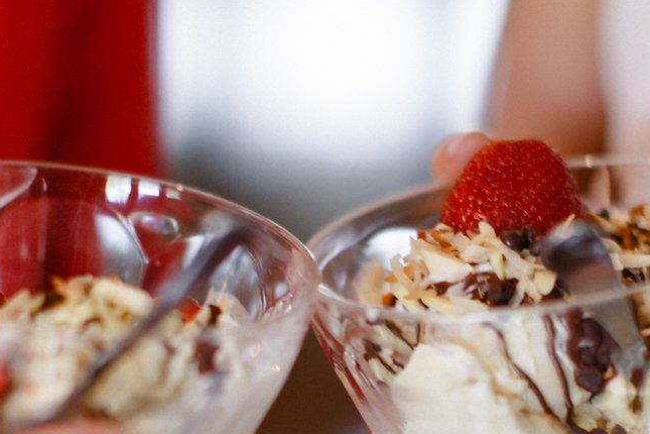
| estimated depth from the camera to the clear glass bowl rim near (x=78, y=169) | 39 cm. |
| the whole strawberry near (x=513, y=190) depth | 41 cm. |
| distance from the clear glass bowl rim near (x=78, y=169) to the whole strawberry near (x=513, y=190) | 10 cm. |
